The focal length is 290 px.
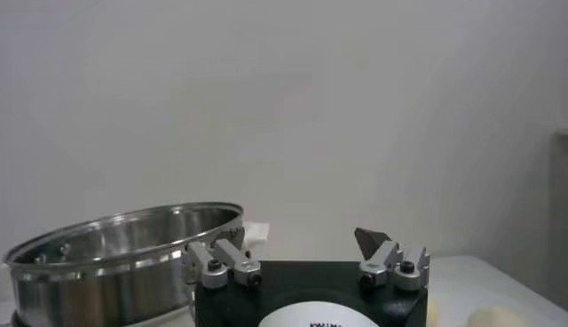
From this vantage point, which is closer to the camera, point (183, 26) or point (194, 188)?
point (183, 26)

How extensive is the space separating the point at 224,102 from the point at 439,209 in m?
0.583

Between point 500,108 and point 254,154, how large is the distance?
608 mm

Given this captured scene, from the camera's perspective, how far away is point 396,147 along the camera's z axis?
2.287ft

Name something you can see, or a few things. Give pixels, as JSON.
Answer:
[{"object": "steamer", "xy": [124, 253]}]

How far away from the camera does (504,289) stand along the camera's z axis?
0.574 meters

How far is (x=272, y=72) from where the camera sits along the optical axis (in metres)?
0.650

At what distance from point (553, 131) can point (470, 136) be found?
0.718ft

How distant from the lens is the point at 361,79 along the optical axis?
0.673 m

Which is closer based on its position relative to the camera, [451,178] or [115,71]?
[115,71]

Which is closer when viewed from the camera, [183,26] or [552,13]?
[183,26]

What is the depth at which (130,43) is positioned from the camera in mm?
613

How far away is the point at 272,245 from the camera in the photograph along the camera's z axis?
0.707 metres

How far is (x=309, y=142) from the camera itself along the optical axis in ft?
2.242

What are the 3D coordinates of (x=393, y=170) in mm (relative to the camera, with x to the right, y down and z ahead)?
(257, 13, 703)

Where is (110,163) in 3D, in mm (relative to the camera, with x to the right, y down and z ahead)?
(-401, -4, 655)

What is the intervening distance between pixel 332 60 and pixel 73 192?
26.06 inches

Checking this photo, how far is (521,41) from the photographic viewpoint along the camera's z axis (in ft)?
2.249
